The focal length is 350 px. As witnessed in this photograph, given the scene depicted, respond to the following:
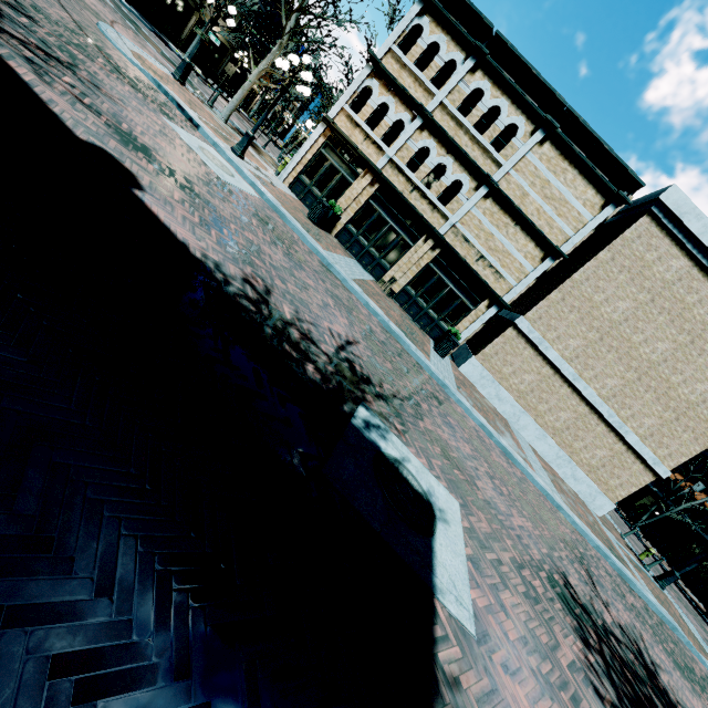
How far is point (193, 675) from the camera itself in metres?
1.54

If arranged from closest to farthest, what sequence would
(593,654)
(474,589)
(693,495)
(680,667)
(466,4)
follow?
(474,589) → (593,654) → (680,667) → (466,4) → (693,495)

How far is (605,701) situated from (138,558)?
569 cm

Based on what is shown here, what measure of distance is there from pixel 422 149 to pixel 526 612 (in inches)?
629

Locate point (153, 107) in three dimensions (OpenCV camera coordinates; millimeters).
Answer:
(-4799, -5883, 8461)

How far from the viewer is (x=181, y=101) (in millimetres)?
11398

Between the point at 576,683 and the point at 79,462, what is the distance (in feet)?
18.1

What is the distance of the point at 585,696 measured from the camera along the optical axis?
3.95m

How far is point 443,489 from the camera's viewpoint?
5.08 metres

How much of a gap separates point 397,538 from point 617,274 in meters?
15.8

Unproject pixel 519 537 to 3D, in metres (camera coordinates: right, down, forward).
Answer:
(2.87, 3.18, 6.15)

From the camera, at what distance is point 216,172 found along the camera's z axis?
852 cm

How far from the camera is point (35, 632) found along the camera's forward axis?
4.25 feet

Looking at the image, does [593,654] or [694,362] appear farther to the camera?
[694,362]

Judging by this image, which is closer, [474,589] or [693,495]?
[474,589]

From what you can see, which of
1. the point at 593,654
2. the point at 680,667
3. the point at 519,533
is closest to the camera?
the point at 593,654

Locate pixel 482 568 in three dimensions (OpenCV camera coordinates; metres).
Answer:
(1.56, 2.60, 4.29)

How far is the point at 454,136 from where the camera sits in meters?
14.5

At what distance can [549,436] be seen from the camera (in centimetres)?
1598

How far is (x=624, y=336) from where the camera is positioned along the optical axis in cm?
1469

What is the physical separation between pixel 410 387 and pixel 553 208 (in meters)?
11.5

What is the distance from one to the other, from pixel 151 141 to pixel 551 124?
14.2 metres

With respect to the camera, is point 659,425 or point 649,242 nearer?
point 649,242
